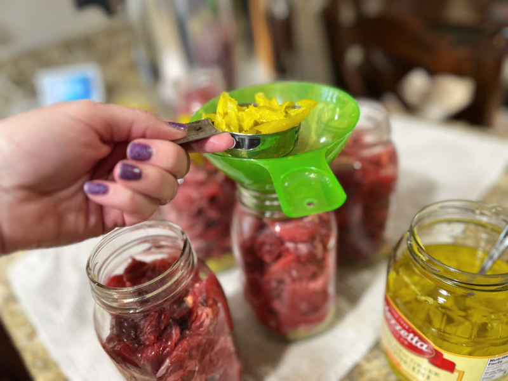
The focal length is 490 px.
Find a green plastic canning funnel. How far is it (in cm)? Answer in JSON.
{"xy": [308, 154], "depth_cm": 34.6}
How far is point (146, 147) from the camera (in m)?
0.33
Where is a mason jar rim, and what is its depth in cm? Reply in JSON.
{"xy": [147, 285], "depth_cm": 35.8}
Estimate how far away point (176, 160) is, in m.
0.34
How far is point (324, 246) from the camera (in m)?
0.45
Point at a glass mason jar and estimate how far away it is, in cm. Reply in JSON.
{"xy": [366, 185], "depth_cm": 51.6}
